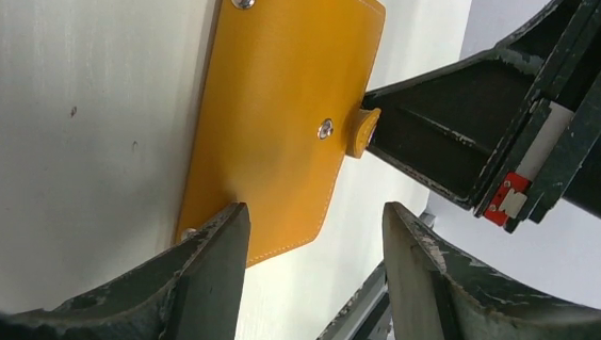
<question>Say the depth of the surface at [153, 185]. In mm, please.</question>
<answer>Looking through the camera, the surface at [153, 185] is about 131 mm away.</answer>
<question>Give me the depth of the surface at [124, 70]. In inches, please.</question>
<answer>The surface at [124, 70] sits 4.4 in from the camera.</answer>
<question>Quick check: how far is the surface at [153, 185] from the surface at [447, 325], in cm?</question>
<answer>The surface at [153, 185] and the surface at [447, 325] are 8.9 cm apart.</answer>
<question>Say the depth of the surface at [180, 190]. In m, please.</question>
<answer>In this image, the depth of the surface at [180, 190] is roughly 0.142 m.</answer>
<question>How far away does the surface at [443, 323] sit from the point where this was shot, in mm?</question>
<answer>Seen from the camera, the surface at [443, 323] lies at a depth of 77 mm.</answer>
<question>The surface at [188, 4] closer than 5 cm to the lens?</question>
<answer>nope</answer>
